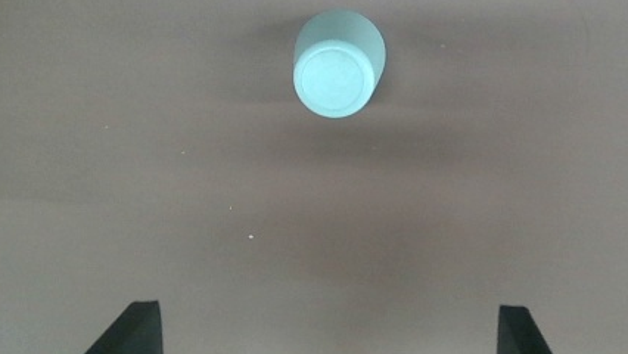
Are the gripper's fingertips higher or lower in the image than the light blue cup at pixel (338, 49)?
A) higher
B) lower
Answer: B)
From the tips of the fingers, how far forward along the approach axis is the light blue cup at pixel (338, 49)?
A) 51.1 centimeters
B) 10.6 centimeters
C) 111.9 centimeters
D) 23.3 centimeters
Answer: D)
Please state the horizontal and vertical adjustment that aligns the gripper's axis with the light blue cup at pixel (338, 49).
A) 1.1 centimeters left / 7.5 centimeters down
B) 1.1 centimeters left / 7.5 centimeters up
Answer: B)
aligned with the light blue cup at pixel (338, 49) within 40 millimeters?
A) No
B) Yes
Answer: A)
